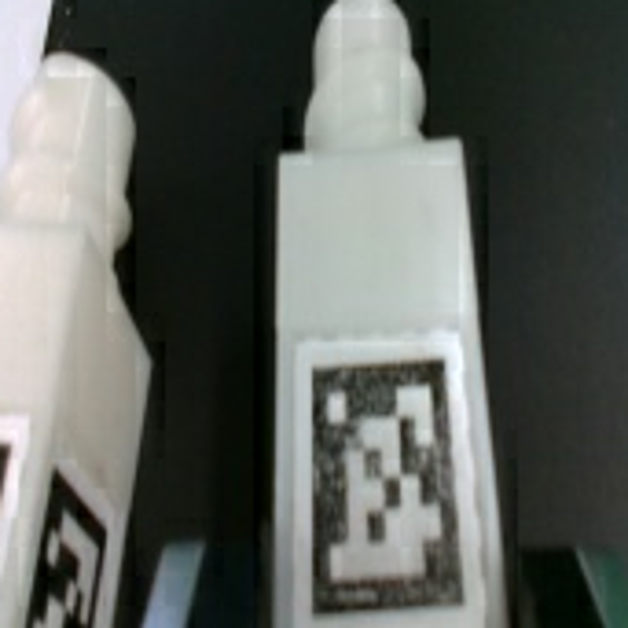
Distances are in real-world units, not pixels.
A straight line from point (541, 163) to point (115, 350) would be 91 mm long.
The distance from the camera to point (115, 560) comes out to 105 mm.
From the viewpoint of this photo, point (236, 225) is 130 mm away.
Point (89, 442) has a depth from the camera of 96 mm.
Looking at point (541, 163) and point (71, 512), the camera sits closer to point (71, 512).
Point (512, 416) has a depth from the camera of 111 mm.
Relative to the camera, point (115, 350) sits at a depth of 104 mm.
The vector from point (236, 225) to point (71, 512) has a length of 52 mm.
